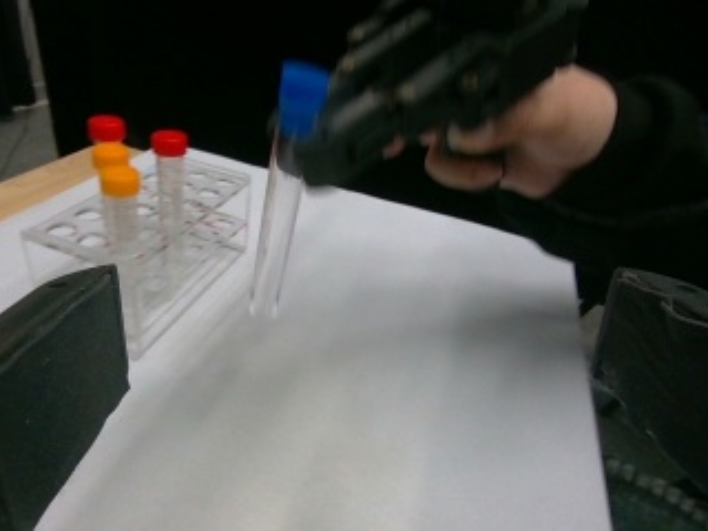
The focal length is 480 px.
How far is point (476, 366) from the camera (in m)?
0.343
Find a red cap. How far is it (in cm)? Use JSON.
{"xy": [169, 138], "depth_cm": 29.7}
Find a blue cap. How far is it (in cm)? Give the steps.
Position in the image: (306, 78)
Edge pixels: (291, 136), (308, 65)
Size in the image = sqrt((308 - 291)^2 + (136 - 65)^2) = 73 px
True size ≈ 2.4 cm
Distance from the camera = focal length * true size / size in the image = 480 * 2.4 / 73 = 15.8 cm
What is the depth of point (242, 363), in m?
0.319
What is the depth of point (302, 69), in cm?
16.3
